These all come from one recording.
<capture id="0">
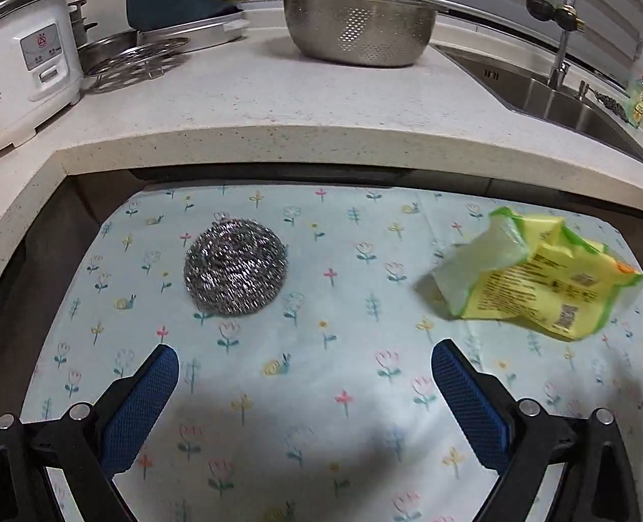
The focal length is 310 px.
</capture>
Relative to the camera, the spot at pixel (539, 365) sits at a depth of 19 cm.
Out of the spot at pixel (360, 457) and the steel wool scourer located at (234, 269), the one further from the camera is the steel wool scourer located at (234, 269).
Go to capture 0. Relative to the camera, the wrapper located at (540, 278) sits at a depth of 18 cm.
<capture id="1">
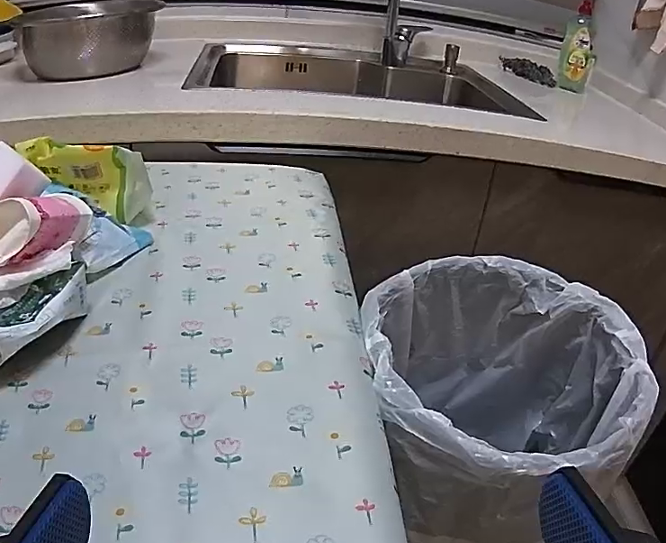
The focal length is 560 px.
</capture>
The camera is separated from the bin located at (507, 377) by 57 cm.
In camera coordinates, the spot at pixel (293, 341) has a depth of 41 cm.
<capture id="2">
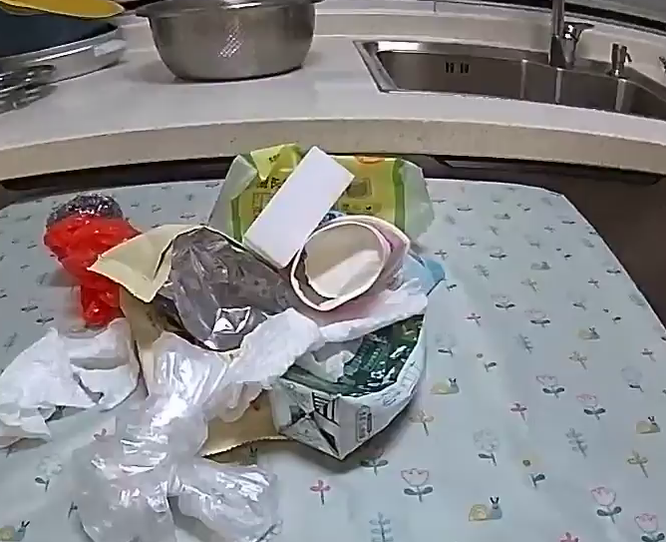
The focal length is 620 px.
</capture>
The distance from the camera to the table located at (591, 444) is 34 cm.
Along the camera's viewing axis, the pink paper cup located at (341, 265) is 36 cm out.
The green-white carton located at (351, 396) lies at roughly 30 cm from the camera.
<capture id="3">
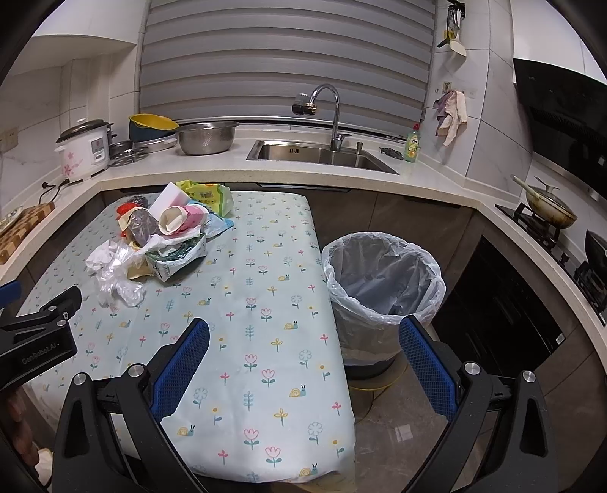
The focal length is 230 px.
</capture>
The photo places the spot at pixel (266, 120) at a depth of 110 cm.
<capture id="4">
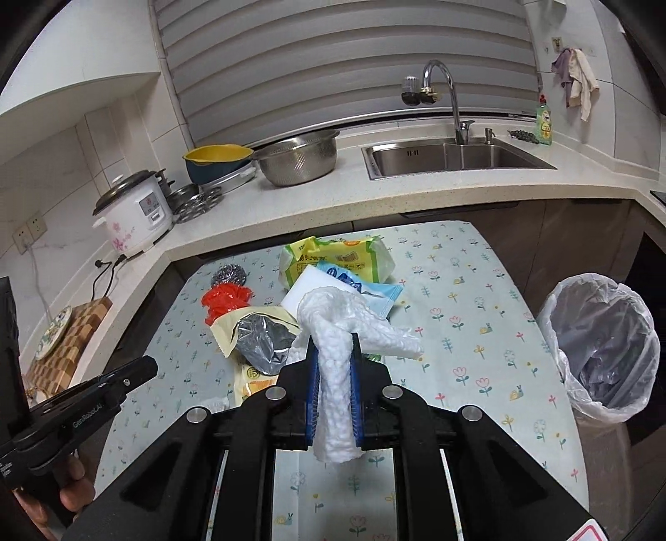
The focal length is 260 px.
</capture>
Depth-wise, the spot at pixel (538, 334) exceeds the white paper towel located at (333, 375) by 16 cm.
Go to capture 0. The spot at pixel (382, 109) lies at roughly 29 cm from the camera.
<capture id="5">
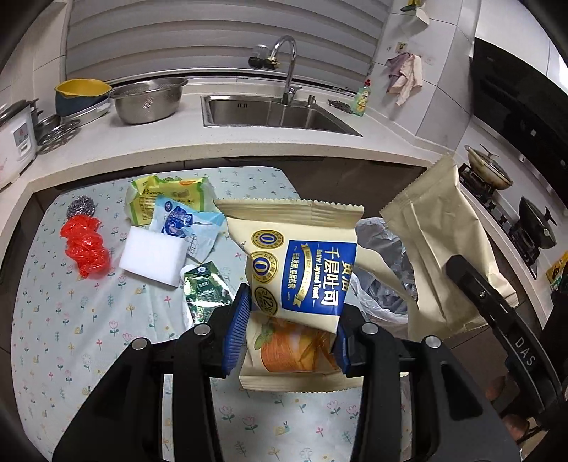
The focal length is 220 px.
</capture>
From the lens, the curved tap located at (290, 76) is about 79 cm away.
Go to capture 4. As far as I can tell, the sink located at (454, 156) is 84 cm from the camera.
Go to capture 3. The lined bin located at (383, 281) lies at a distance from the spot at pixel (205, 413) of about 50 cm.
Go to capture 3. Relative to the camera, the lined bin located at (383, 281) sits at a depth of 57 cm.
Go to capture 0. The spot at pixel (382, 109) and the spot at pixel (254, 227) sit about 18 cm from each other.
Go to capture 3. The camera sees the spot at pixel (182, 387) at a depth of 8 cm.
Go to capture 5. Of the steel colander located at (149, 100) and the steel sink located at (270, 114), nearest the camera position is the steel colander.
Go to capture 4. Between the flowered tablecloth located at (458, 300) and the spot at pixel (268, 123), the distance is 102 cm.
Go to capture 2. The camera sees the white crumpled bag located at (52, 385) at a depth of 36 cm.
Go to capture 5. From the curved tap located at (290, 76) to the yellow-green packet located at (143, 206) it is 83 cm.
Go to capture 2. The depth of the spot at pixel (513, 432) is 35 cm.
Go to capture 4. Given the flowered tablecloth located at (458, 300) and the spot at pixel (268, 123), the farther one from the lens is the spot at pixel (268, 123).
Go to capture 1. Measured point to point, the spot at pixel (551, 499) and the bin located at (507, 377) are 49 cm apart.
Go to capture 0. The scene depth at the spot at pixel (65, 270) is 29 cm.
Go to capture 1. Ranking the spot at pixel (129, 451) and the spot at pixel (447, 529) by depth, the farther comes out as the spot at pixel (447, 529).
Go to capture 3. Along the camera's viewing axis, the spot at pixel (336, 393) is 24 cm out.
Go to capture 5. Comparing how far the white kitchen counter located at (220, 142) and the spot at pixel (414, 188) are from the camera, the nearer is the spot at pixel (414, 188).
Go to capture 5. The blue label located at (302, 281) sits 9 cm from the camera.
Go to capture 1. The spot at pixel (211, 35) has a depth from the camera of 114 cm.
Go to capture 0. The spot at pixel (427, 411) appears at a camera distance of 17 cm.
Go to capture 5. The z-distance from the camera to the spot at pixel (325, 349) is 10 cm.
